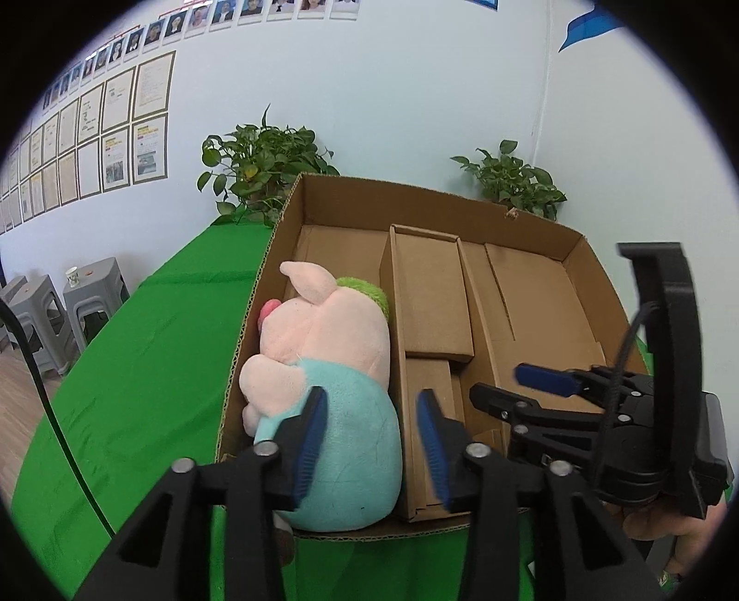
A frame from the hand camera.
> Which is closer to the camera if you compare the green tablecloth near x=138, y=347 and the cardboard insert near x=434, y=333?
It looks like the cardboard insert is nearer.
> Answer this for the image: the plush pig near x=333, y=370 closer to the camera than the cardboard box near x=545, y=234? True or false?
True
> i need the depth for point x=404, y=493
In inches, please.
Depth: 5.6 inches.
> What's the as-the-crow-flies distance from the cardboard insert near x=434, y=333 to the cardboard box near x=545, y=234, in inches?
About 11.8 inches.
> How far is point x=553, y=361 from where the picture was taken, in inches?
11.4 inches from the camera.
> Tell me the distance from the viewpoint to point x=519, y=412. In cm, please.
About 14.5 centimetres.
